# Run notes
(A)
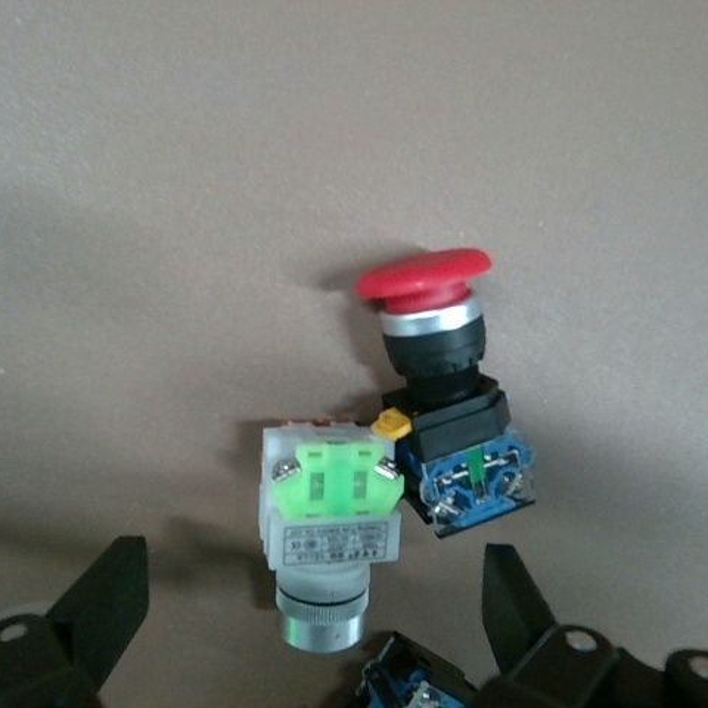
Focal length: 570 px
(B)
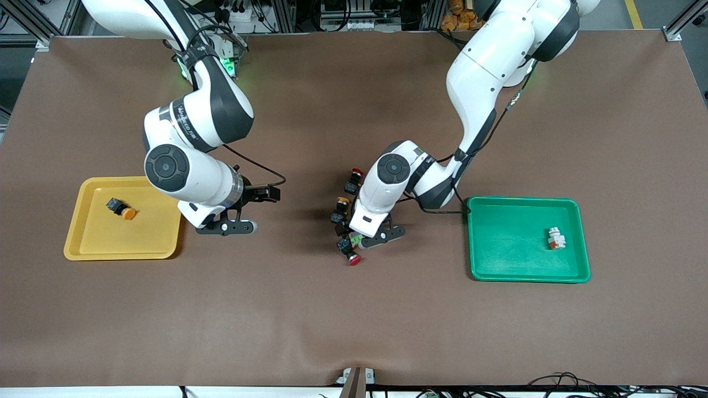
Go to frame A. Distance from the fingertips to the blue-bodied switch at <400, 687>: 1.9 inches.
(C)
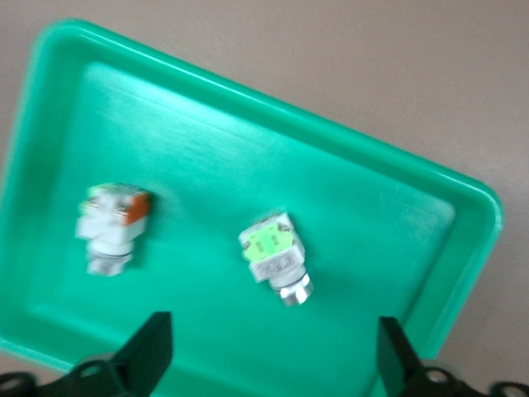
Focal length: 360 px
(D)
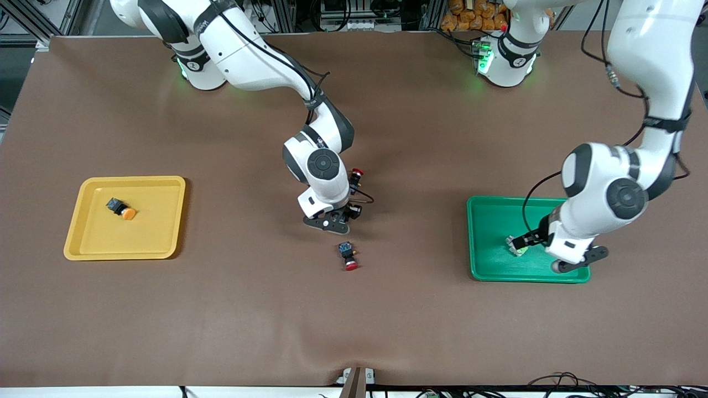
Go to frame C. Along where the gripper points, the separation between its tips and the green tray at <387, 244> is 4.5 inches.
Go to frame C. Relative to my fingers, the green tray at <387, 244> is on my right.
